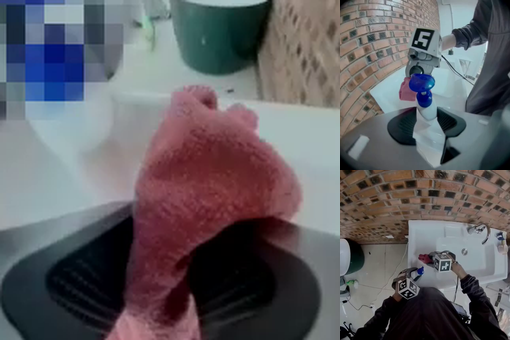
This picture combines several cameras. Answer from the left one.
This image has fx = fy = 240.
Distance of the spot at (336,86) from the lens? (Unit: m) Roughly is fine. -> 0.47 m
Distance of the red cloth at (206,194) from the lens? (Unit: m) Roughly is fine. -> 0.08 m
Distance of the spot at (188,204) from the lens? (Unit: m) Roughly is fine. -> 0.08 m
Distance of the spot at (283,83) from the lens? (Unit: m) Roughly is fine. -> 0.86 m
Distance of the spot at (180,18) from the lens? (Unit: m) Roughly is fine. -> 1.10 m
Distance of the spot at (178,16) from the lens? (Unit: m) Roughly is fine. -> 1.11 m
